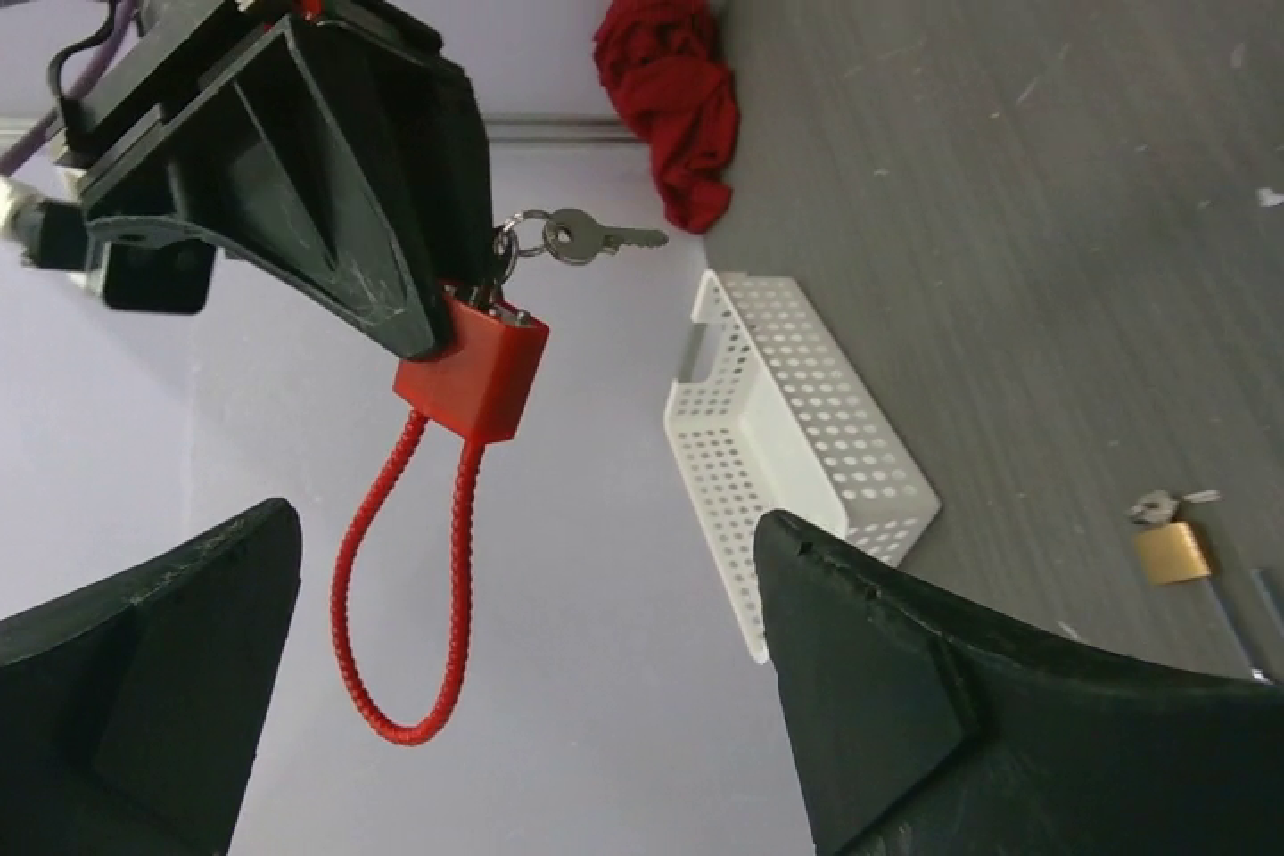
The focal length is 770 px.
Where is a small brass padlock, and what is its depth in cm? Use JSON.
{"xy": [1167, 543], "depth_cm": 36.3}
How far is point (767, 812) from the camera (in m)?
0.708
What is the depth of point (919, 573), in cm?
56.1
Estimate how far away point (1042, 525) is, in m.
0.448
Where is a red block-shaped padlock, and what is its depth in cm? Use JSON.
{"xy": [464, 387], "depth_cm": 18.0}
